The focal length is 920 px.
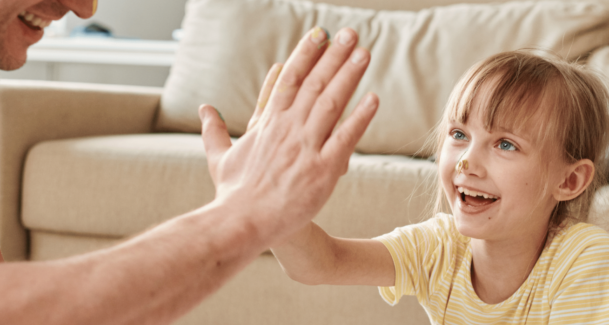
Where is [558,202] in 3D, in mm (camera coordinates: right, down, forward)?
(341, 53, 1217)

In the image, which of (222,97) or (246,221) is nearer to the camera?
(246,221)

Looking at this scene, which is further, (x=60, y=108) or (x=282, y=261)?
(x=60, y=108)

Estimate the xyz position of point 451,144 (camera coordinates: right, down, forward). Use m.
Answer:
(0.19, -0.02, 1.16)

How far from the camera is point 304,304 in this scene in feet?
6.10

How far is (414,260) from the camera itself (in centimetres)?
121

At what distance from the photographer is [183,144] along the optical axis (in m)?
2.16

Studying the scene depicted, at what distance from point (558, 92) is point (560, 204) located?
0.56 ft

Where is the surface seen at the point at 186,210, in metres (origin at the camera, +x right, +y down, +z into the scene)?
(-0.24, 0.10, 1.91)

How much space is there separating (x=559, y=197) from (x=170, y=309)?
25.3 inches

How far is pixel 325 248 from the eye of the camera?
1.10 metres

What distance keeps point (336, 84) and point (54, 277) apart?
267mm

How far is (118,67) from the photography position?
431cm

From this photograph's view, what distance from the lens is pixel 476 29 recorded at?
2.46 m

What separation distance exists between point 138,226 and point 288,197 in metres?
1.27

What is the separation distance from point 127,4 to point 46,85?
8.88ft

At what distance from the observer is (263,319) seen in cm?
190

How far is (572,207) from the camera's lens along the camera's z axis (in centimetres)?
123

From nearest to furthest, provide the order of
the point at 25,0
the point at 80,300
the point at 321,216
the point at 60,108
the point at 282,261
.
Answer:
the point at 80,300
the point at 25,0
the point at 282,261
the point at 321,216
the point at 60,108

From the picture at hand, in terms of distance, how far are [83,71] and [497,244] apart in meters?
3.42

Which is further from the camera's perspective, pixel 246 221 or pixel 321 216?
pixel 321 216

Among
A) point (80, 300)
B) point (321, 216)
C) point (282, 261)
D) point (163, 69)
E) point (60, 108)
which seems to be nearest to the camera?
point (80, 300)

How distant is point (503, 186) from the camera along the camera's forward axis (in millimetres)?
1109
